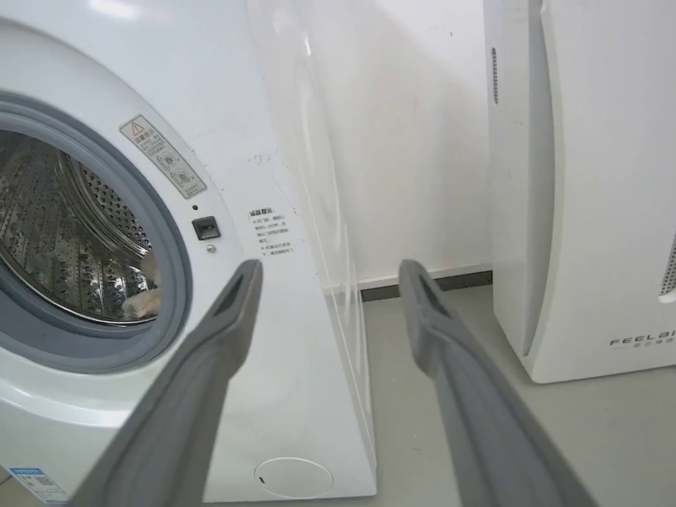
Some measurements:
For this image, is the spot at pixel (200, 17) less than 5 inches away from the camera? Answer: Nope.
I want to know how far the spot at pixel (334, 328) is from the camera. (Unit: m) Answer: 0.372 metres.
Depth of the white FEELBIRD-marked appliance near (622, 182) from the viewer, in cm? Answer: 43.4 centimetres.
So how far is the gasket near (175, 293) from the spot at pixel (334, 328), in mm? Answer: 175 millimetres.
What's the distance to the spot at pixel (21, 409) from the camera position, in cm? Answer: 44.6 centimetres.
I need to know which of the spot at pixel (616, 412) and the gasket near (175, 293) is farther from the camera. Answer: The spot at pixel (616, 412).
